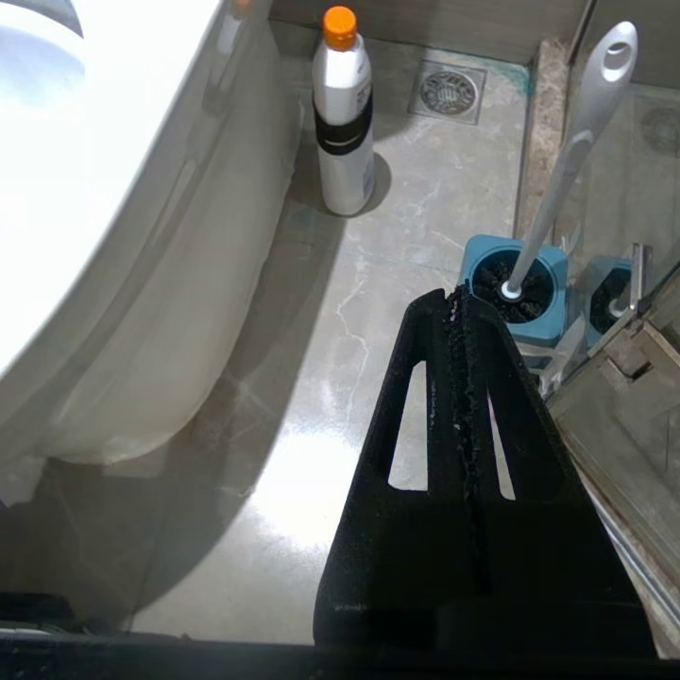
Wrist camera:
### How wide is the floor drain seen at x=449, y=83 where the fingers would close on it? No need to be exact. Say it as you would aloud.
Ten centimetres

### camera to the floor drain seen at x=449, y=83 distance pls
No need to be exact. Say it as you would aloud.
Ninety-two centimetres

